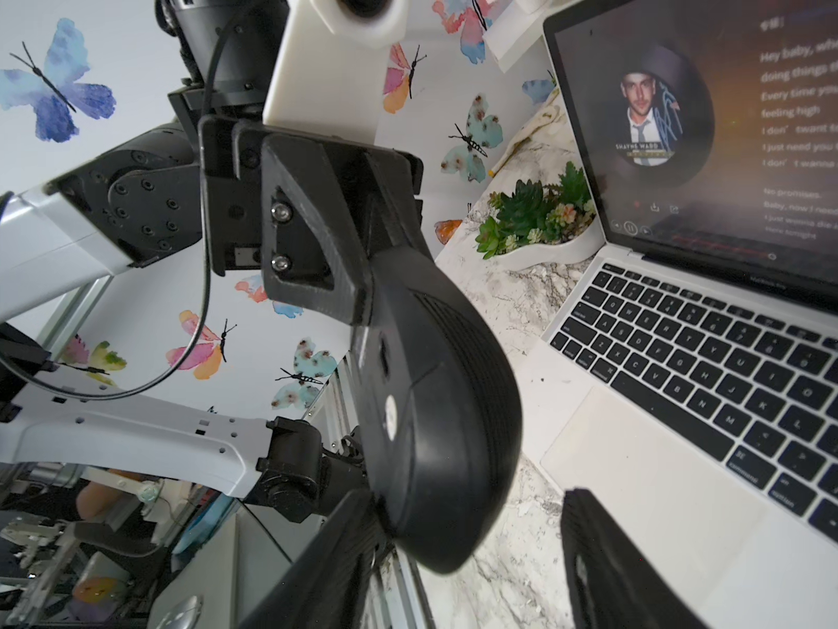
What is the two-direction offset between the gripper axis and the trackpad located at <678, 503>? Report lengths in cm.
right: 14.2 centimeters, down: 12.5 centimeters

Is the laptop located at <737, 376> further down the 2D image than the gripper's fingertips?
no

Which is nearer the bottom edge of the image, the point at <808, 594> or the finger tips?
the point at <808, 594>

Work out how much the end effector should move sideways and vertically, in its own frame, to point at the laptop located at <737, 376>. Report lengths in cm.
right: 19.0 centimeters, down: 6.0 centimeters

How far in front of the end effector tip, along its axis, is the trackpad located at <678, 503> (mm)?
about 98 millimeters

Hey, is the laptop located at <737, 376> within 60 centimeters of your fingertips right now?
yes

